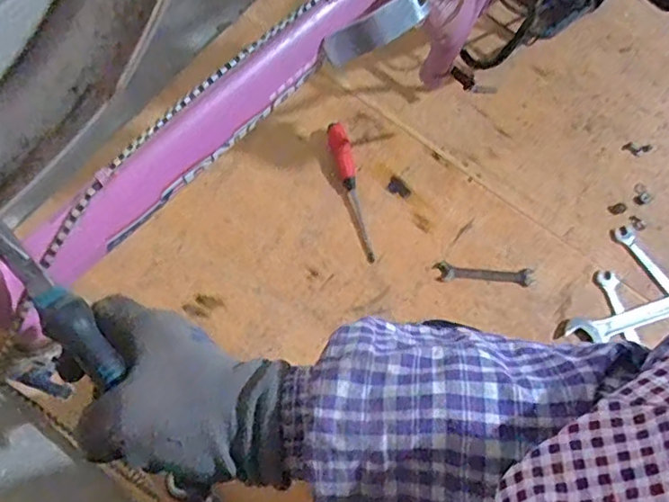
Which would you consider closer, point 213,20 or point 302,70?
point 302,70

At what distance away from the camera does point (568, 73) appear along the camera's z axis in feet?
3.166

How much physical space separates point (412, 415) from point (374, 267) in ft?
2.004

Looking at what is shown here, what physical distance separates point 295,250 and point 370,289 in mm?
127

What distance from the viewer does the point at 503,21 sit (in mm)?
928

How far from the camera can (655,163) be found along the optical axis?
0.934 meters

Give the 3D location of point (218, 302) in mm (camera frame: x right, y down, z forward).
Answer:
(-165, 74, 824)

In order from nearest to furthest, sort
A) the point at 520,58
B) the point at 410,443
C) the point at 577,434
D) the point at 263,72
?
the point at 577,434 < the point at 410,443 < the point at 263,72 < the point at 520,58

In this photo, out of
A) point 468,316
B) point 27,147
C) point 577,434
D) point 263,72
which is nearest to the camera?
point 577,434

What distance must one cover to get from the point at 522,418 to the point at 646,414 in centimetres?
5.0

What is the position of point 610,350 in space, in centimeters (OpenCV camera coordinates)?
(13.3, 4.8, 27.8)

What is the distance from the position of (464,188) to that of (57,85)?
71.4cm

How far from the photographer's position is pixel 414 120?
3.121 feet

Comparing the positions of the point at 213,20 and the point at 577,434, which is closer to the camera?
the point at 577,434

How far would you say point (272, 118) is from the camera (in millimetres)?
971

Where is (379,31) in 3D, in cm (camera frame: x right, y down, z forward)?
(3.2, -15.8, 41.4)

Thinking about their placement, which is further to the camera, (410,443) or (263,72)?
(263,72)

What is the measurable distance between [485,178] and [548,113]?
0.158m

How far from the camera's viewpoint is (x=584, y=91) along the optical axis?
3.151ft

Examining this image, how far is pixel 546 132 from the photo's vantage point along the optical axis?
3.077 feet

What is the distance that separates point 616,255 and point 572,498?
2.441 feet

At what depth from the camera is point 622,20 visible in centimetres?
100.2

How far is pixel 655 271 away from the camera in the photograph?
87.3 cm
